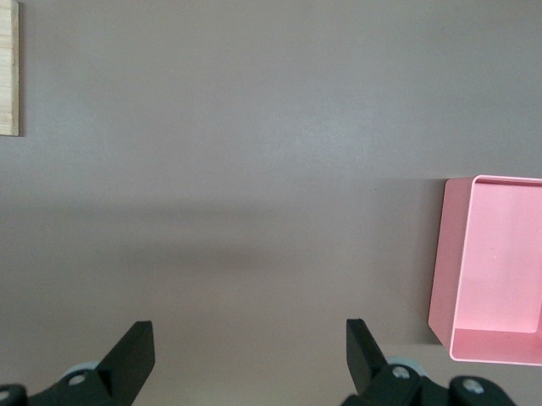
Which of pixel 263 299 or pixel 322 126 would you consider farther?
pixel 263 299

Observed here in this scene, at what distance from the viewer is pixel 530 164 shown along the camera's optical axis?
0.613 meters

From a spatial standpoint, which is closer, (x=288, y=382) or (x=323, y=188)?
(x=323, y=188)

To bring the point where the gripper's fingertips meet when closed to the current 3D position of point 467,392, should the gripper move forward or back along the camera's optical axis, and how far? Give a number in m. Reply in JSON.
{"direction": "back", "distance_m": 0.072}

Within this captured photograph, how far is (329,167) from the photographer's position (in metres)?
0.616

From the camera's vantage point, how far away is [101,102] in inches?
23.70

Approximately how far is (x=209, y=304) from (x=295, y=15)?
0.565 meters

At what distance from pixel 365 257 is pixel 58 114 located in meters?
0.641

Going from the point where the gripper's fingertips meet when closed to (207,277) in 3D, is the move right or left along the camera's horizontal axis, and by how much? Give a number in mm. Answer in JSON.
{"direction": "left", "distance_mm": 118}

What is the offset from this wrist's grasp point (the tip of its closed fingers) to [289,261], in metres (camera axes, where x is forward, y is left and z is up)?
(0.474, -0.042, -0.052)

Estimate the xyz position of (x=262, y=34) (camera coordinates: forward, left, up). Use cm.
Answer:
(58.7, 2.0, 30.7)

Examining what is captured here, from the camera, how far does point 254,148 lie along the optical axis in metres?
0.612

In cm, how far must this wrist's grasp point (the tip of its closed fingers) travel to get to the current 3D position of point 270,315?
51.4

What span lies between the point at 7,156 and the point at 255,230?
0.489 metres

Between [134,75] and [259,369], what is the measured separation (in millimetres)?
620

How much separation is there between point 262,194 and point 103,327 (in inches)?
16.57

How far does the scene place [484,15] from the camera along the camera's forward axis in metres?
0.581

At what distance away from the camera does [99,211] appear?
627 mm

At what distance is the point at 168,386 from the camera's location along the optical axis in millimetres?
670

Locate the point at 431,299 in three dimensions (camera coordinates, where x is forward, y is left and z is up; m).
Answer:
(0.640, -0.311, -0.188)

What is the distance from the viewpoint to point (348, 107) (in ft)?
1.975

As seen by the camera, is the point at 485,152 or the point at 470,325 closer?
the point at 485,152

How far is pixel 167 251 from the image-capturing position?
0.636 meters

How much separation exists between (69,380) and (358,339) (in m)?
0.101

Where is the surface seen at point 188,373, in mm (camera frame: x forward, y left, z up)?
(667, 173, -347)
